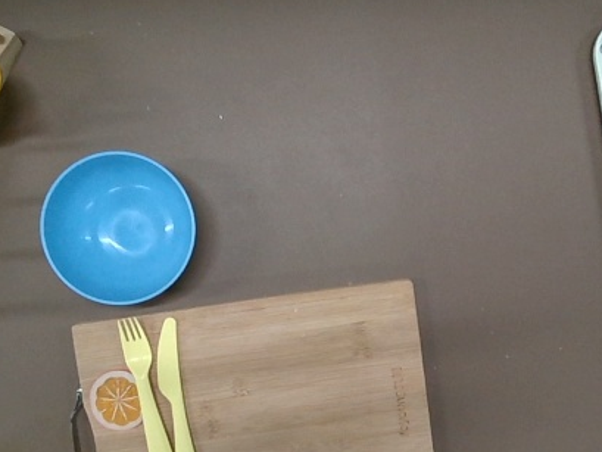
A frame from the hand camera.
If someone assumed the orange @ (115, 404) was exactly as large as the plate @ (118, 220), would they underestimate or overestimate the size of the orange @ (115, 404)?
overestimate
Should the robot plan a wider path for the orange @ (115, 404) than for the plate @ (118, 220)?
no
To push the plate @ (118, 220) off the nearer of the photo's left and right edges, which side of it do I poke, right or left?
right
